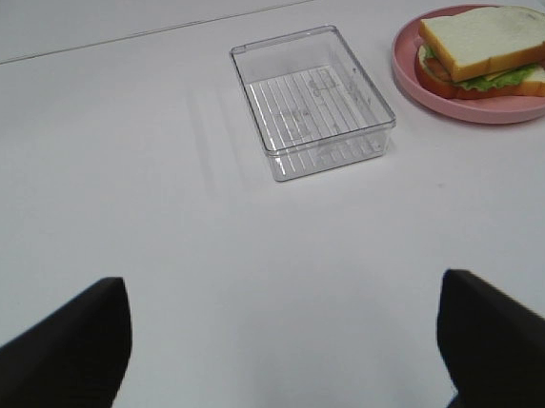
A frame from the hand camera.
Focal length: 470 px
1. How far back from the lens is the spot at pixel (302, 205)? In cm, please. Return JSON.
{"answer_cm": 45.7}
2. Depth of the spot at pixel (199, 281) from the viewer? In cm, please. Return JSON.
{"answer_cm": 41.4}
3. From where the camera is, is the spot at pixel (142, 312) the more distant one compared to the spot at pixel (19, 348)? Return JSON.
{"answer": true}
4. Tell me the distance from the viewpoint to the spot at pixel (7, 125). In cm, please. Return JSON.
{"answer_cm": 57.5}
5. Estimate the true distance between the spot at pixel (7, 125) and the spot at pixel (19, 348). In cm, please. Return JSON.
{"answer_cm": 57.4}
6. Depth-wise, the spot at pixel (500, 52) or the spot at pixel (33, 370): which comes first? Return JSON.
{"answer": "spot at pixel (33, 370)"}
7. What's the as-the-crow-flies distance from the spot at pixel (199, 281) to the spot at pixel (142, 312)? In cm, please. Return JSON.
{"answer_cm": 5.2}
